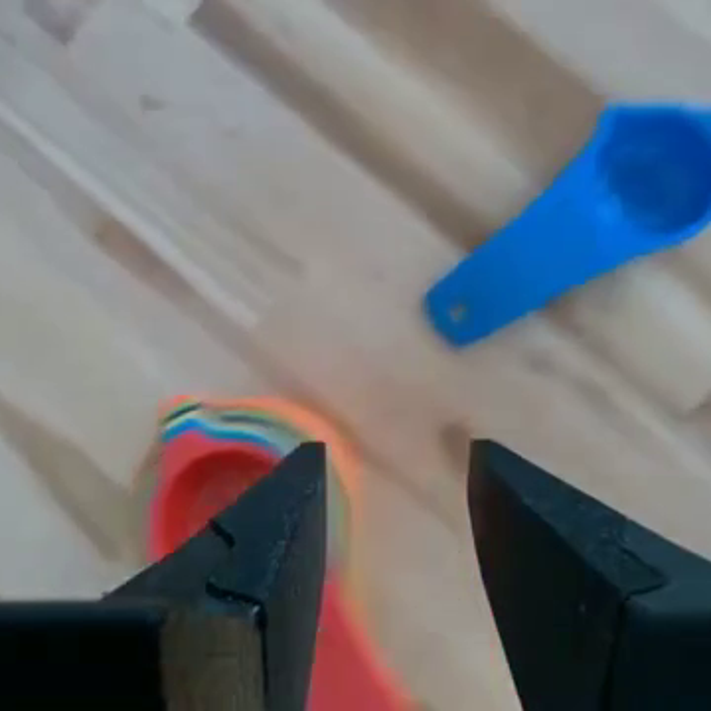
Which gripper-frame move puts the fingers right at the blue handle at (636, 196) in m? Use a full sentence. -> The TCP reaches the blue handle after a tool-frame translation of 0.106 m to the right, 0.026 m up and 0.166 m forward.
